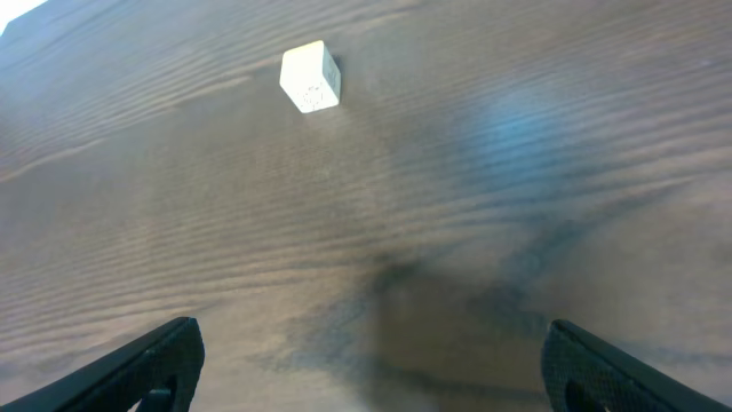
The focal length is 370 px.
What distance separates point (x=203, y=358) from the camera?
0.099 m
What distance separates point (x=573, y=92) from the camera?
0.200 m
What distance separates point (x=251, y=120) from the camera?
0.280 m
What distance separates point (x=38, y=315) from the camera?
0.272 m
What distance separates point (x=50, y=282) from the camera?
0.282 m
